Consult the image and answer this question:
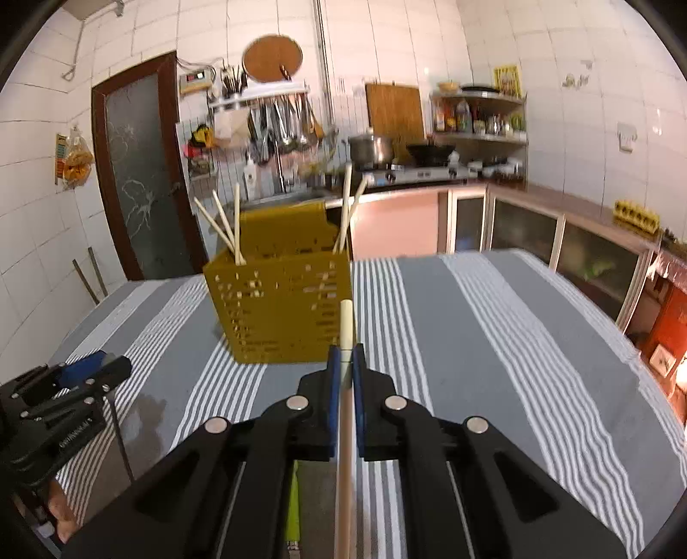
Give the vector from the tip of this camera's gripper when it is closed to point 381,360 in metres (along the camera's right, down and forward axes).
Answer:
(0.040, 0.051, 0.157)

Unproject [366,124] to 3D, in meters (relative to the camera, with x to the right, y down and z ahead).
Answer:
(0.148, -1.042, 1.528)

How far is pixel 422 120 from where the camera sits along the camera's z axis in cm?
161.4

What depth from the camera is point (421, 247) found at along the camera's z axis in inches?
57.67

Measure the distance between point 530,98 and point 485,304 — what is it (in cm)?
197.2

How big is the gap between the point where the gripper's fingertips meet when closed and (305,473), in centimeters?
13.4

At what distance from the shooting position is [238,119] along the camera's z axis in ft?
3.761

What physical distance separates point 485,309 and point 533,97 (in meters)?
1.974

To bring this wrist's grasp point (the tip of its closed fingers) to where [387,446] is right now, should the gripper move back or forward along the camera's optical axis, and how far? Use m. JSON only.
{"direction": "back", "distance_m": 0.068}

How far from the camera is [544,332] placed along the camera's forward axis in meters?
0.266

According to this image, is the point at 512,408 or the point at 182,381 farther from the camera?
the point at 182,381

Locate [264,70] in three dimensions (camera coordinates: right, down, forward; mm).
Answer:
(-477, -1261, 1149)

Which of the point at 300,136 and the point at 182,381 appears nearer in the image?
the point at 182,381

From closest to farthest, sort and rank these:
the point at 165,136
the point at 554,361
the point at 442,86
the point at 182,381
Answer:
the point at 554,361, the point at 182,381, the point at 165,136, the point at 442,86

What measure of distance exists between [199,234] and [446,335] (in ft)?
5.279

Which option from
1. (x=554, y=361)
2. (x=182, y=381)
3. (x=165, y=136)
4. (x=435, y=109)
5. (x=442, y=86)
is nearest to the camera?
(x=554, y=361)

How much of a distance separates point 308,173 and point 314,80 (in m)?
0.635

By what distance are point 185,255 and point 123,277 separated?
1.767 ft

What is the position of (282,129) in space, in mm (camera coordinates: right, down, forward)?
(-355, -874, 1300)

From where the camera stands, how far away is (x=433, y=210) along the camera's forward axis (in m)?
1.384

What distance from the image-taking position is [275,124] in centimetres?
128.5

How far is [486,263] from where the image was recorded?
44.6cm

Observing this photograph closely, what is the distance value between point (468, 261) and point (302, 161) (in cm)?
131.7

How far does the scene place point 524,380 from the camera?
0.216 m

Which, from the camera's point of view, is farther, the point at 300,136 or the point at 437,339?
the point at 300,136

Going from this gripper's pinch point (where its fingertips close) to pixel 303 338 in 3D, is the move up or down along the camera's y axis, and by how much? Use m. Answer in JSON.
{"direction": "down", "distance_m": 0.024}

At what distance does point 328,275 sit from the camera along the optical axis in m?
0.249
